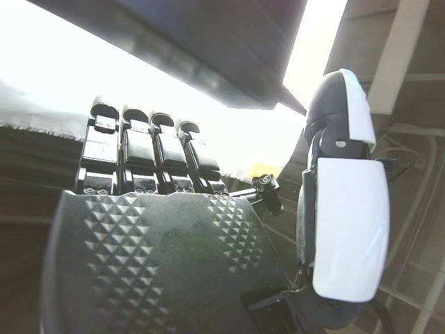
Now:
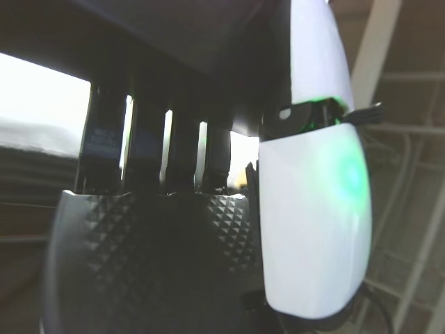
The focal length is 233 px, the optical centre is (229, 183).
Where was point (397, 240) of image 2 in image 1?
[419, 249]
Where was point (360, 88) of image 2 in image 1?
[383, 89]
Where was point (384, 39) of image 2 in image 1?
[411, 39]
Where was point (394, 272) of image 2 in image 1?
[415, 282]
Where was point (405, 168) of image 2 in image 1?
[430, 173]
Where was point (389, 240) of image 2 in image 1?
[411, 248]
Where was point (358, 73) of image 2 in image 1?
[382, 75]
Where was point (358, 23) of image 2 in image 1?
[383, 23]
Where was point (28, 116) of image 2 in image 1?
[61, 107]
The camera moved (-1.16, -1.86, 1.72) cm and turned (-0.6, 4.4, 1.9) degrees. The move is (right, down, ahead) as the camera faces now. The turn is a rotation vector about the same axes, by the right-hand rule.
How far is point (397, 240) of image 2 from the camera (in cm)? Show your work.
Match in image 1: (419, 249)
Lens distortion: too large to triangulate
Depth by eye ≈ 199.6 cm
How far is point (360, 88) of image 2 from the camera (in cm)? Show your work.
Match in image 1: (383, 89)
Lens distortion: small
Without the rotation = (383, 89) rotated by (0.6, -4.4, -1.9) degrees = (356, 86)
Shift in x = 356 - 360 = -4 px, too small to triangulate
Depth by eye ≈ 179.8 cm
